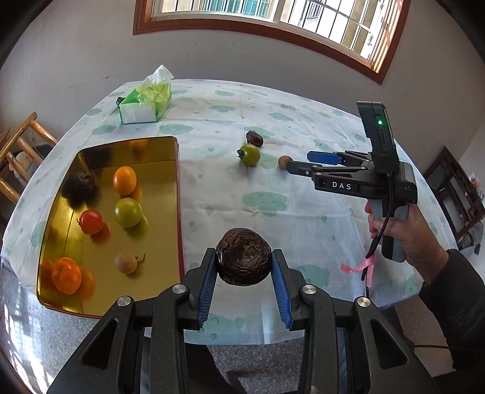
False or true: from the camera, it is false that the wrinkled dark fruit at (243, 253) is right of the green tomato at (128, 212)?
(A) false (B) true
(A)

An instruction says 'move ___ from the wrinkled dark fruit at (243, 253) to reach the green tomato at (128, 212)' in the camera's view. Which word would make it wrong, right or left?
(A) right (B) left
(A)

Does the wrinkled dark fruit at (243, 253) miss out on being the more distant of it and the green tomato at (128, 212) from the lens?
(A) yes (B) no
(A)

